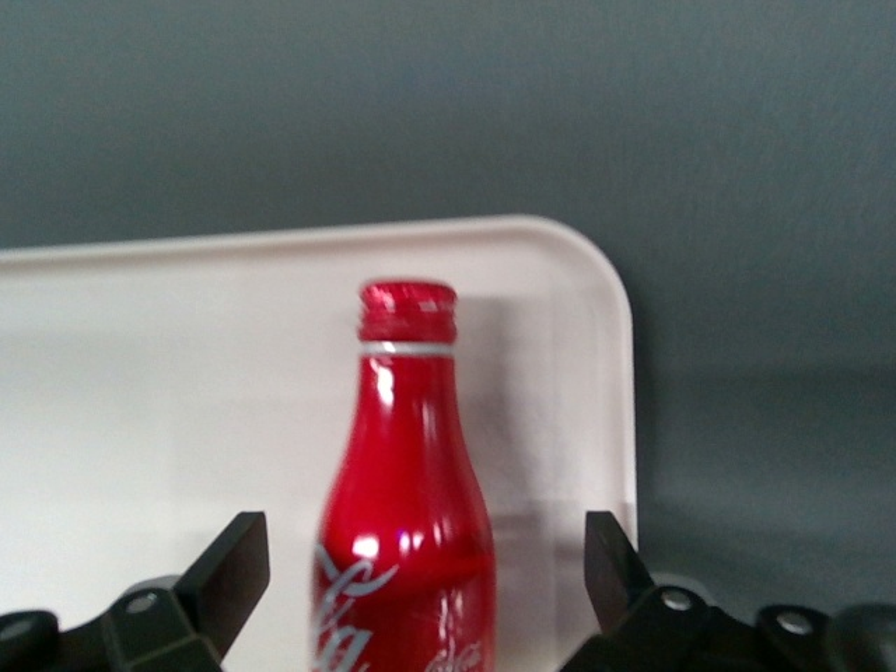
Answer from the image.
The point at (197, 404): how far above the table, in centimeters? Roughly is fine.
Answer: approximately 0 cm
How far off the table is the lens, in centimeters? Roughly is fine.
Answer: approximately 18 cm
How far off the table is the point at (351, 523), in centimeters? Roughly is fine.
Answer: approximately 5 cm
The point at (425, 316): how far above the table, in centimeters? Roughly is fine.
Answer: approximately 4 cm
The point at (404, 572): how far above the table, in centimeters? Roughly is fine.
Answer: approximately 5 cm
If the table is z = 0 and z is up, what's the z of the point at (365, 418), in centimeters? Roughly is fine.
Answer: approximately 4 cm
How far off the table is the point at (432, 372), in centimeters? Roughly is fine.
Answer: approximately 4 cm
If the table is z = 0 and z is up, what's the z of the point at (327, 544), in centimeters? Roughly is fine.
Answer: approximately 4 cm
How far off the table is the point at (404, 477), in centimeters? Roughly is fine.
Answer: approximately 4 cm
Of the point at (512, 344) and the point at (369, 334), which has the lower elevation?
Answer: the point at (512, 344)
